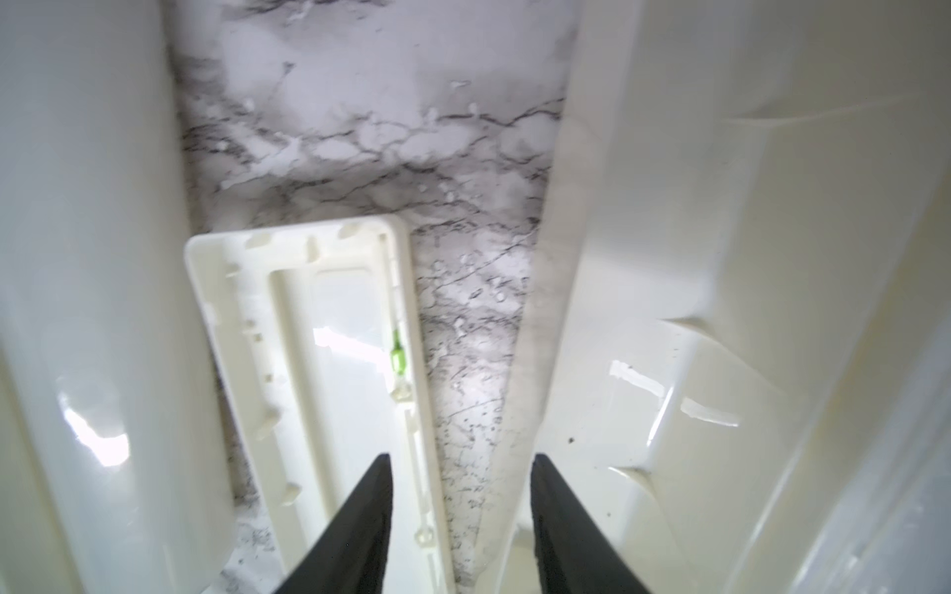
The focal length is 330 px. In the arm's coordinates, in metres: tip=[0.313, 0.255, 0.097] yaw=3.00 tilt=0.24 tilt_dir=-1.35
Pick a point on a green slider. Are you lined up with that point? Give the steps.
Green slider: at (396, 355)
Where the gripper would land: (481, 353)
Error right in the picture ≈ -0.045 m
Error up in the picture ≈ -0.002 m
Picture right, in the arm's axes = (cos(yaw), sin(yaw)) = (cos(3.00), sin(3.00)) = (-0.990, 0.141)
Picture up, in the arm's axes = (-sin(yaw), cos(yaw)) = (-0.141, -0.990)
Move = error right × picture right + error up × picture up = -0.045 × (-0.990, 0.141) + (-0.002) × (-0.141, -0.990) = (0.045, -0.004) m
Target = tip + move = (0.313, 0.255) + (0.045, -0.004) = (0.358, 0.251) m
Distance to move = √(0.045² + (-0.004)²) = 0.045 m
Lined up (within 0.02 m)? 0.045 ≥ 0.02, so no
